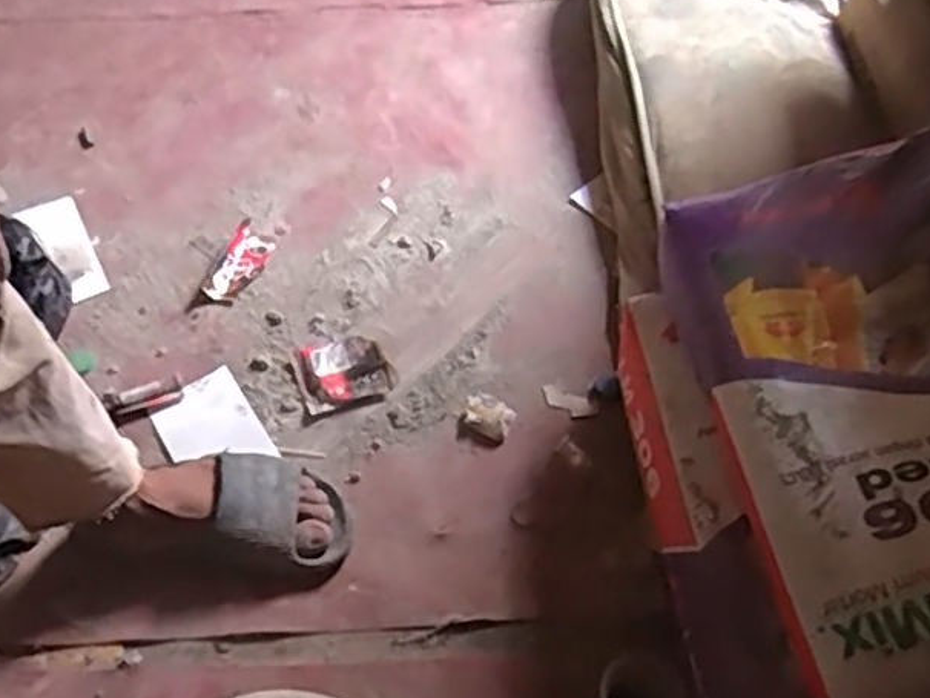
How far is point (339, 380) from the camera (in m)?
1.012
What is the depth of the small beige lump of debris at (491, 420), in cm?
99.3
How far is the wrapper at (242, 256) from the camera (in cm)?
110.2
